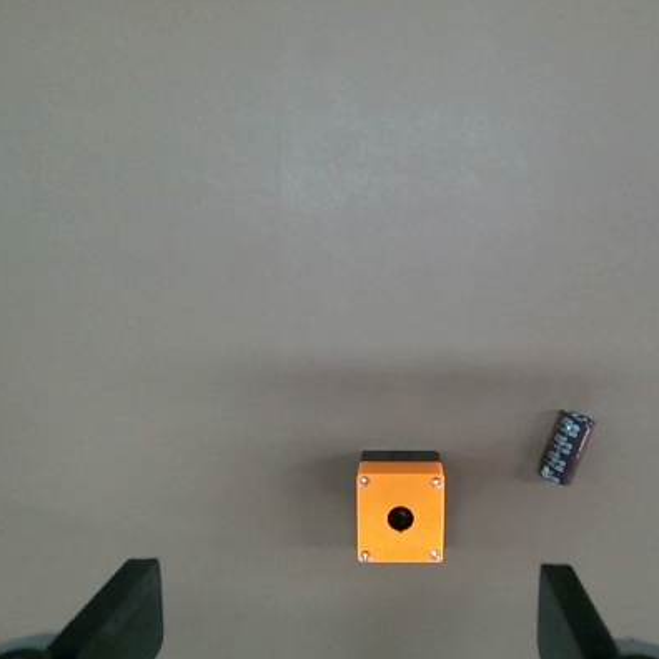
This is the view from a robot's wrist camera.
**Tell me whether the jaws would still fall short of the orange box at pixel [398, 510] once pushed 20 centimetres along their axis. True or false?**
true

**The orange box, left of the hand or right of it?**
right

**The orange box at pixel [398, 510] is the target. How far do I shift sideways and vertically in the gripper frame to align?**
right 1.4 centimetres, down 12.2 centimetres

